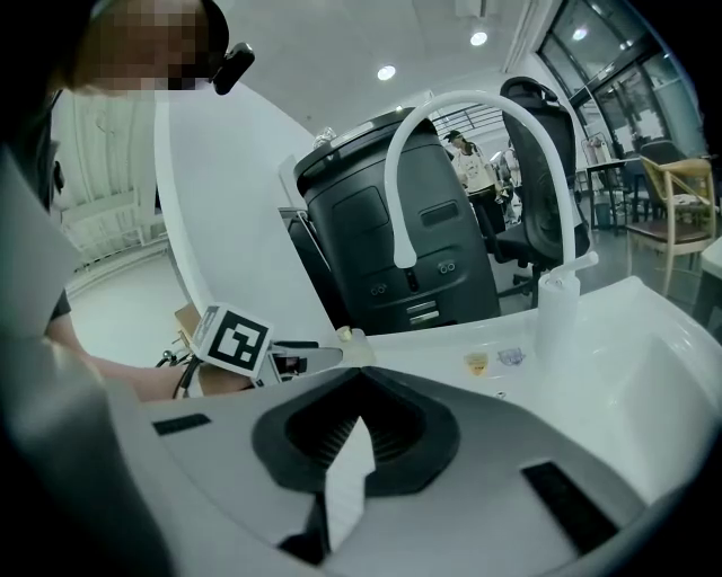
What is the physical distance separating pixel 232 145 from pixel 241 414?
0.557m

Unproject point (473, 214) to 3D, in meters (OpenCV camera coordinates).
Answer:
(0.357, -0.224, 0.464)

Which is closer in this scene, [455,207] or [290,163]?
[455,207]

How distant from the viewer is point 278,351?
0.615 ft

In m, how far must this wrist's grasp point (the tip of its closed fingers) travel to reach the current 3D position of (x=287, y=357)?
0.129

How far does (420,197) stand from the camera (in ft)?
1.475

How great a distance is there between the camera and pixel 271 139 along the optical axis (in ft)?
5.121

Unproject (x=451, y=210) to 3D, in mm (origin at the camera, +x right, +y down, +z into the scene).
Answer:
(269, -222, 447)

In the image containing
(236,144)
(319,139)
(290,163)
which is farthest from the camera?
(290,163)

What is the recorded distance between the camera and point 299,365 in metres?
0.201

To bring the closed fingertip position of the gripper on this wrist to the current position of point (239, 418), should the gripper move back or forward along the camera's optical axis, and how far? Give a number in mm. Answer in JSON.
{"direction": "back", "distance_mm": 64}

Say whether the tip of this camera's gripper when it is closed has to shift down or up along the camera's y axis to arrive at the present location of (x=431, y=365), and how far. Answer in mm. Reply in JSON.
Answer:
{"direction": "down", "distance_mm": 88}

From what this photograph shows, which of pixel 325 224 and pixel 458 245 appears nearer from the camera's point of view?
pixel 458 245

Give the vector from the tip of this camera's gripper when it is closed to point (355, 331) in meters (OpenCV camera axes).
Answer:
(-0.003, 0.038, 0.215)

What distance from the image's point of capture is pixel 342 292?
2.103 feet

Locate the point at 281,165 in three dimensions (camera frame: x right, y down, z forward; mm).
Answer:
(-860, -1298, 1525)

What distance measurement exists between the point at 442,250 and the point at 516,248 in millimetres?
480

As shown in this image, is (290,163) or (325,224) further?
(290,163)

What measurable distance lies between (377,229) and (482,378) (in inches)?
17.64

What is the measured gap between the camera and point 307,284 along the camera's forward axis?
44.9 centimetres

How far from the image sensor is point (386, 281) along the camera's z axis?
0.547 metres

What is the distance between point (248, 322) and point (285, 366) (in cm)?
7.4

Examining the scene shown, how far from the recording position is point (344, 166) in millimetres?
465

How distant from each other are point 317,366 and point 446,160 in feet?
2.059

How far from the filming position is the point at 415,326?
0.567 m

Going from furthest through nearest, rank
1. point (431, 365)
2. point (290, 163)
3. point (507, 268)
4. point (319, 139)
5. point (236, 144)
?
1. point (290, 163)
2. point (507, 268)
3. point (319, 139)
4. point (236, 144)
5. point (431, 365)

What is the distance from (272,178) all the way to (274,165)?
0.678 feet
